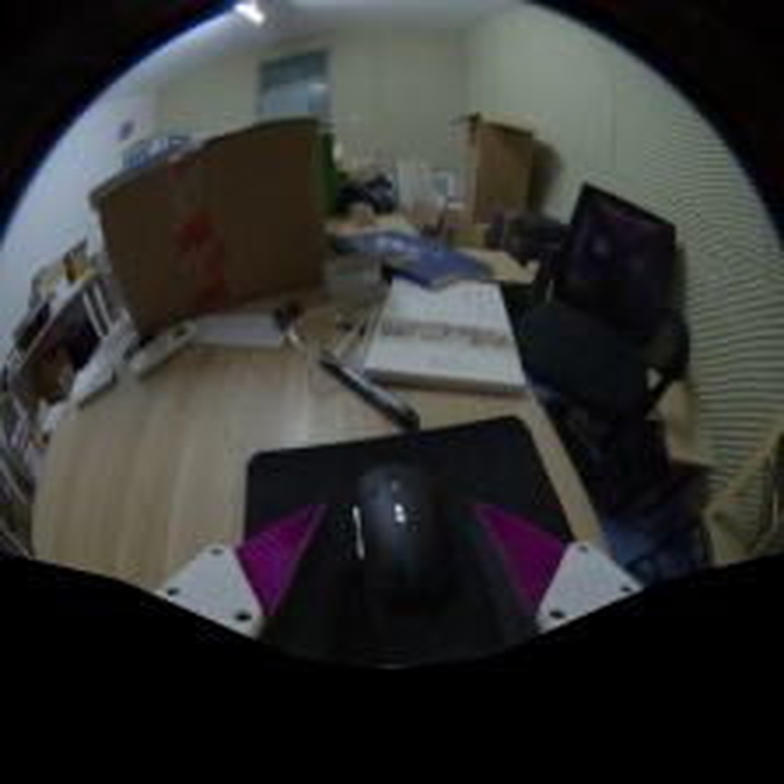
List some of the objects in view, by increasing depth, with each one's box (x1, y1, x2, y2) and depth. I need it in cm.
1. black mouse pad: [245, 416, 574, 665]; 16.5 cm
2. black computer mouse: [354, 466, 455, 612]; 16.9 cm
3. black marker pen: [318, 350, 420, 430]; 28.1 cm
4. white book: [364, 276, 525, 392]; 36.0 cm
5. brown cardboard box: [94, 119, 326, 332]; 36.7 cm
6. white power strip: [130, 322, 200, 378]; 38.5 cm
7. white paper sheet: [196, 315, 287, 346]; 41.1 cm
8. blue book: [332, 231, 494, 290]; 53.8 cm
9. clear plastic container: [350, 203, 374, 228]; 82.0 cm
10. black office chair: [514, 186, 690, 469]; 89.3 cm
11. brown cardboard box: [455, 112, 536, 224]; 150.1 cm
12. brown cardboard box: [438, 206, 490, 248]; 205.3 cm
13. brown cardboard box: [410, 200, 444, 238]; 245.3 cm

